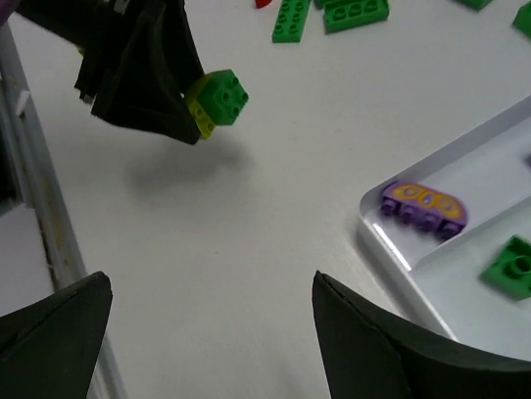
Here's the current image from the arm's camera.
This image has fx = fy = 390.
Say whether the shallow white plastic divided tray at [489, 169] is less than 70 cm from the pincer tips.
Yes.
